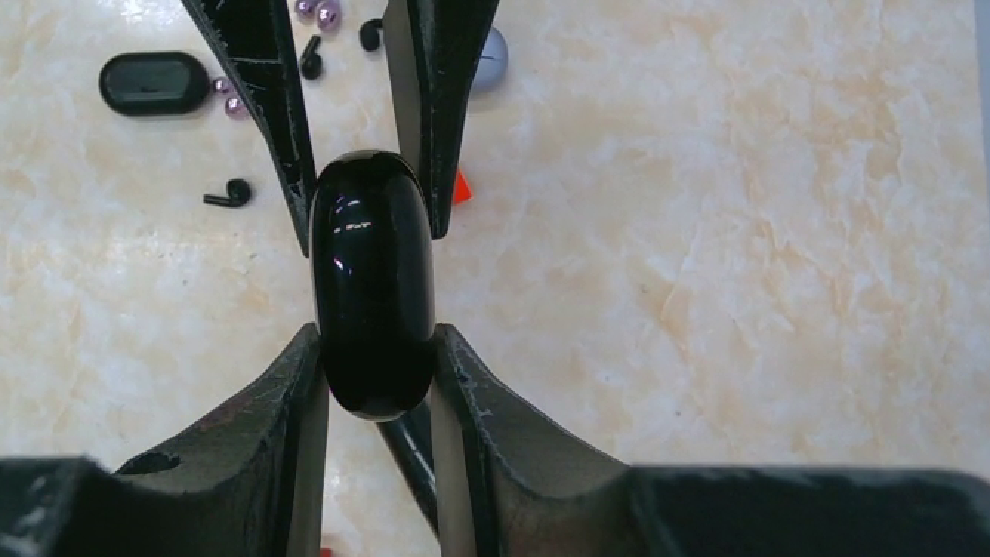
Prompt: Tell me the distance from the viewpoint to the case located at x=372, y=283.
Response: 11.6 centimeters.

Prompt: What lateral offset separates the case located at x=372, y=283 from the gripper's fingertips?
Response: 0.1 centimeters to the left.

